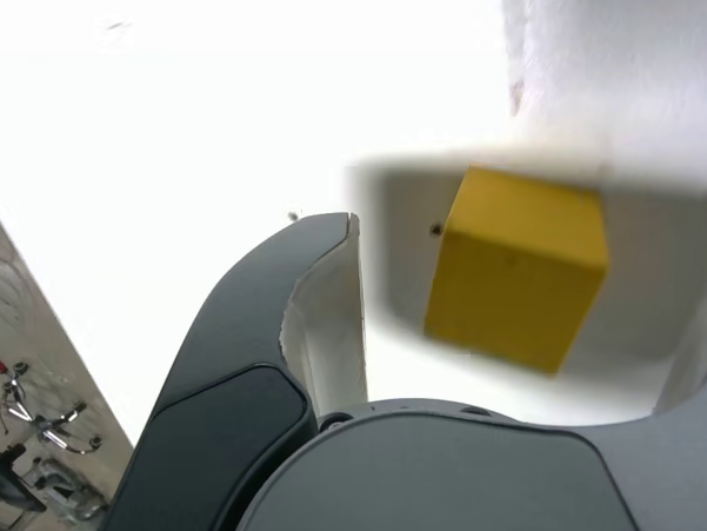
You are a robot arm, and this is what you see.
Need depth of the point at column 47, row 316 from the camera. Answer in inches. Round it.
Close to 74 in.
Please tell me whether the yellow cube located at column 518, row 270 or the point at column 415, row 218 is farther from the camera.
The farther one is the point at column 415, row 218.
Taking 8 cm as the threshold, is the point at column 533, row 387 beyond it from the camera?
Yes
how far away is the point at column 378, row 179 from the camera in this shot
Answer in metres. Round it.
I'd estimate 0.16 m.
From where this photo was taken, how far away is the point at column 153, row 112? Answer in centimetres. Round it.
The point at column 153, row 112 sits about 18 cm away.
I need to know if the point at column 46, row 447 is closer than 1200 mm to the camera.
No
